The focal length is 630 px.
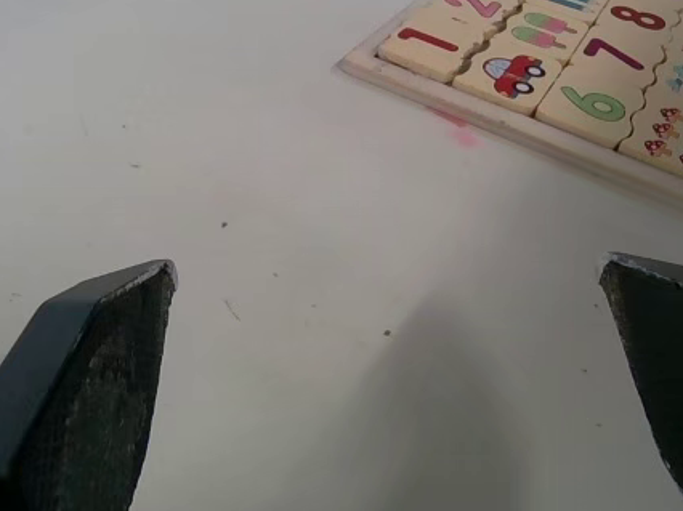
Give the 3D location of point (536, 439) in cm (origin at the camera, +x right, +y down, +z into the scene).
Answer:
(3.8, 3.6, 12.7)

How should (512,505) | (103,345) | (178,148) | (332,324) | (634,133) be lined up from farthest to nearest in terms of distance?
1. (634,133)
2. (178,148)
3. (332,324)
4. (512,505)
5. (103,345)

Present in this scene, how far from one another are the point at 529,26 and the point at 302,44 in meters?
0.09

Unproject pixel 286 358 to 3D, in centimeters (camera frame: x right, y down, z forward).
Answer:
(-1.2, 2.1, 13.3)

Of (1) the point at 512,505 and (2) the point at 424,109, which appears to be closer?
(1) the point at 512,505

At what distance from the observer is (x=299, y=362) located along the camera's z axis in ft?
0.44

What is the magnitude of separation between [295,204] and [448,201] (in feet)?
0.14

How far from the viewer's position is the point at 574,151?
18.9cm

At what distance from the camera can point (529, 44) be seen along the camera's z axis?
227 millimetres

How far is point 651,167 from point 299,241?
0.363 ft

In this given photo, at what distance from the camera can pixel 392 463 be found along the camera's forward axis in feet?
0.40

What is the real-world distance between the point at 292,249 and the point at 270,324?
2.3cm

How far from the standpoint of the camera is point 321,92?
19.9 cm

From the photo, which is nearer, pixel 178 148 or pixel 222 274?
pixel 222 274

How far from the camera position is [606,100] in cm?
20.6

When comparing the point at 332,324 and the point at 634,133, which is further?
the point at 634,133

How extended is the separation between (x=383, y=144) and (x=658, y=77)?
110 mm

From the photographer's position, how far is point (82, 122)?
17.8 cm

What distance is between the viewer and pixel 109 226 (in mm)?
153

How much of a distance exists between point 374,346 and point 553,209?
70mm

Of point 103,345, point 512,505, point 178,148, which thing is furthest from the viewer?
point 178,148

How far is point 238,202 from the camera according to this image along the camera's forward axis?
6.40 inches

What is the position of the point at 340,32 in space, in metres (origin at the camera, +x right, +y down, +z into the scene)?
(0.000, -0.081, 0.224)
